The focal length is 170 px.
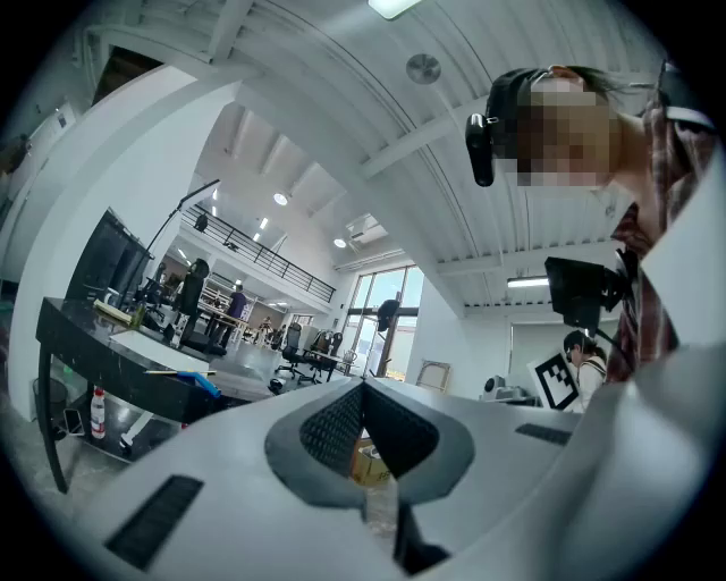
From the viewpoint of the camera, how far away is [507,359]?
2791 millimetres

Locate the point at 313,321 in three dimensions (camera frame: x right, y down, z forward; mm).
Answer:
(-2377, 1451, 7888)

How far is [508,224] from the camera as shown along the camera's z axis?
61.97 inches

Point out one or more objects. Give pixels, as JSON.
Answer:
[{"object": "squeegee", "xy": [208, 387]}]

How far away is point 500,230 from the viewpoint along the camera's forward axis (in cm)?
170.6

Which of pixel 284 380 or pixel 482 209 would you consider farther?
pixel 284 380

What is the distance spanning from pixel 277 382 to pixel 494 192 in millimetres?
3587

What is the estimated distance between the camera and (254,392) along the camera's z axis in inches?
23.64

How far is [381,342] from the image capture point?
5.417 meters

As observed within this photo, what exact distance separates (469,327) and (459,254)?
218.9 cm

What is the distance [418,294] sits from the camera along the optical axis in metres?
5.257

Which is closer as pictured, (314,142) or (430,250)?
(314,142)

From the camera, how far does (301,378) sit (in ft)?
10.028

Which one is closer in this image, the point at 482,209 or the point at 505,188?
the point at 505,188

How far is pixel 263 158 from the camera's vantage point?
15.926 ft

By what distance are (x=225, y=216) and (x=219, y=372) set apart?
8.547 m

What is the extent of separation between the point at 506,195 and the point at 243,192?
8039 millimetres

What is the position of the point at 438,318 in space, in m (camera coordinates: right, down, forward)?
(1.971, 0.717, 4.286)
